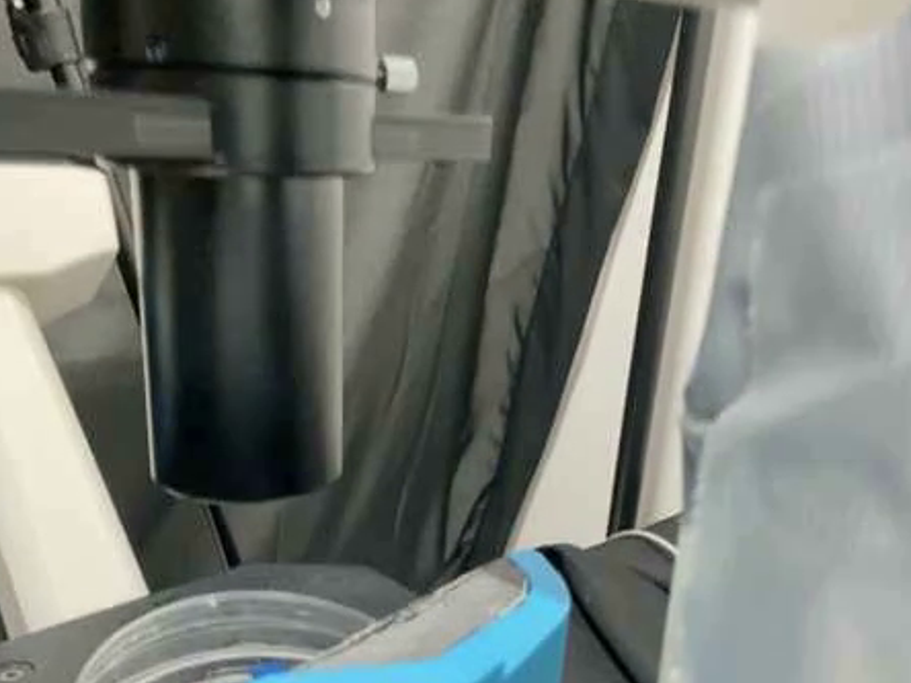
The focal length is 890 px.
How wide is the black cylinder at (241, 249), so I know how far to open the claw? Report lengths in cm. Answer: 4.4 centimetres
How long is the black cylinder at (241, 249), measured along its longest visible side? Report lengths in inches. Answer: 2.7 inches
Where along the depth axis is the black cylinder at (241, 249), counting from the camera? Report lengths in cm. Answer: 18.7 centimetres
